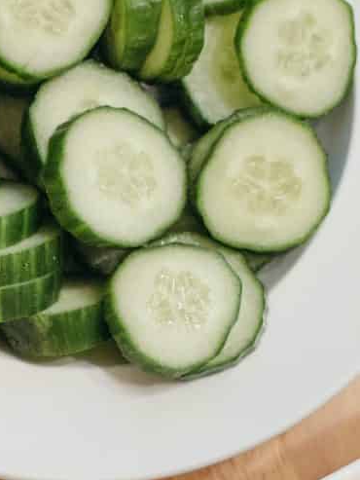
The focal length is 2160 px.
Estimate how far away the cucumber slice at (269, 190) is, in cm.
65.3
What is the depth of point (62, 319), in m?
0.643
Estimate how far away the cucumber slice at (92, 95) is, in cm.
64.5
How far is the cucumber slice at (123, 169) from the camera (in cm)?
63.8
